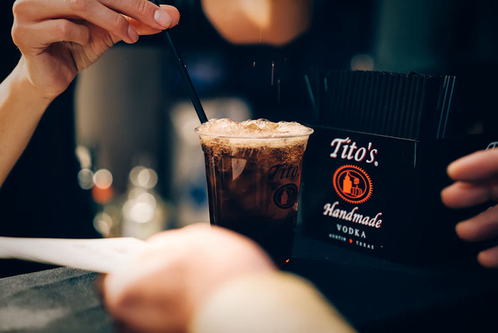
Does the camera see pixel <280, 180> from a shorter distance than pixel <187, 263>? nope
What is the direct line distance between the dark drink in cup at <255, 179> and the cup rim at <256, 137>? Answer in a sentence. They're about 3.7 centimeters apart.
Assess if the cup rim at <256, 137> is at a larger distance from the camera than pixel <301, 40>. nope
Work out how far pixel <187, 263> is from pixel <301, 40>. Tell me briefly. About 37.4 centimeters apart.
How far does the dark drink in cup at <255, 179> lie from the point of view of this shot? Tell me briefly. 51.5 centimeters from the camera.
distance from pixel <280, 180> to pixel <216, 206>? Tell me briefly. Just about 5.7 centimeters.
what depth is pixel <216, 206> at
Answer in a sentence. It's about 53.2 centimeters away.
